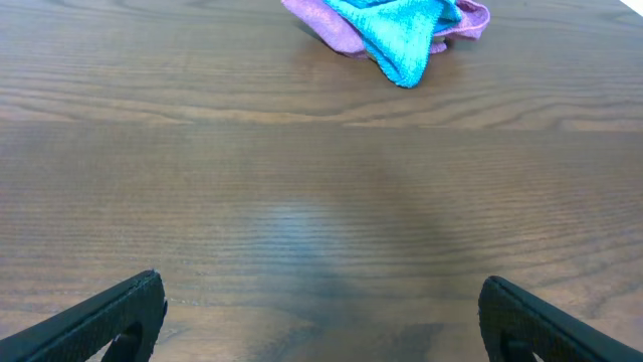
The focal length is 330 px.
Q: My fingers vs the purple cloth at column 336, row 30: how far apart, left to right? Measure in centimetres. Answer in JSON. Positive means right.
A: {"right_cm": 1.7}
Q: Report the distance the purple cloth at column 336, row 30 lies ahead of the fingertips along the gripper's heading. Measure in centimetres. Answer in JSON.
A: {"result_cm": 32.8}
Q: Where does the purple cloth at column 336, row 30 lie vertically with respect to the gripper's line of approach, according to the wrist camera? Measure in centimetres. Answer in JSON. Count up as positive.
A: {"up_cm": 7.2}
